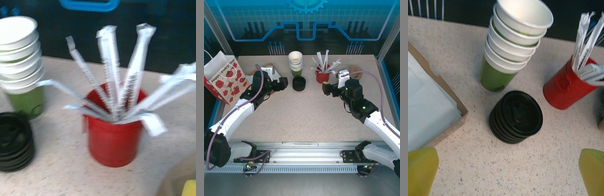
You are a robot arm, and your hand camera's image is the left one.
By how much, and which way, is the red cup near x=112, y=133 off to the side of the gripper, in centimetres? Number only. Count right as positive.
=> +6.5
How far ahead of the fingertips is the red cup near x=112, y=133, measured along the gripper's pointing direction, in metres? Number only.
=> 0.215
